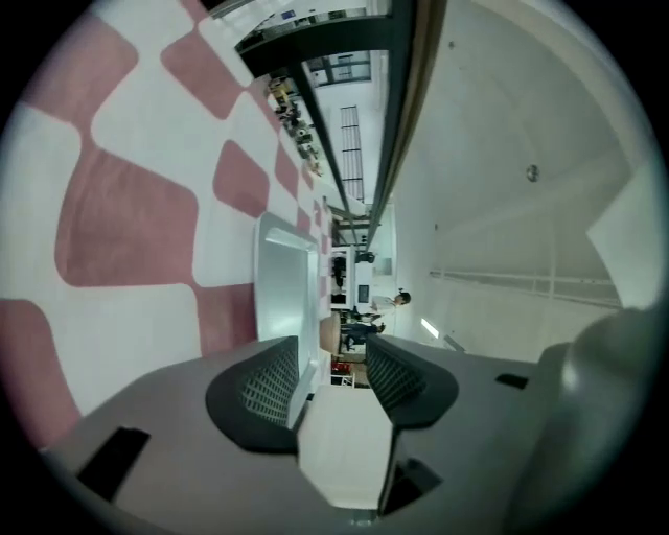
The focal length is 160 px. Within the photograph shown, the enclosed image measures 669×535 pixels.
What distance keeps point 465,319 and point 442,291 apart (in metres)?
1.427

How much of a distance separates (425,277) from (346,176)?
5125 mm

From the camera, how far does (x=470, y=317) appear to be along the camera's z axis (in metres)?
2.868

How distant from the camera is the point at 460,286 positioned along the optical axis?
340.1cm

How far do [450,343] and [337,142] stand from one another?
8.320 m

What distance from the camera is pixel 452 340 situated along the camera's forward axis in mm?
2753

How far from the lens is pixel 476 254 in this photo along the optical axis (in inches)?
113.91

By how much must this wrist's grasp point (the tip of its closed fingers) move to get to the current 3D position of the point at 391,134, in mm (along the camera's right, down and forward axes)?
(149, -398, 226)

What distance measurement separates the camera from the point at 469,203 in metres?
2.938

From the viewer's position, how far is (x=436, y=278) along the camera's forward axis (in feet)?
15.808

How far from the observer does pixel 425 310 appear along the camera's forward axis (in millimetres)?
5286

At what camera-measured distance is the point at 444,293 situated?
4222mm

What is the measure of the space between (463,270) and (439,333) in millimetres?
1752

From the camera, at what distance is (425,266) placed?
17.252 ft

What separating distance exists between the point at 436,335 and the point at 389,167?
4571 millimetres

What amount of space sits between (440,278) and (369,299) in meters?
3.740

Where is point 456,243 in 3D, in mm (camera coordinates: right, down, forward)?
(3435, -533, 3705)

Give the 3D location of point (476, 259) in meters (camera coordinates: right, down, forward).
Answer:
(3.310, -0.080, 2.894)

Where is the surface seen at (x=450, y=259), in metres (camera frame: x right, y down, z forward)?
(3.484, -0.104, 4.045)
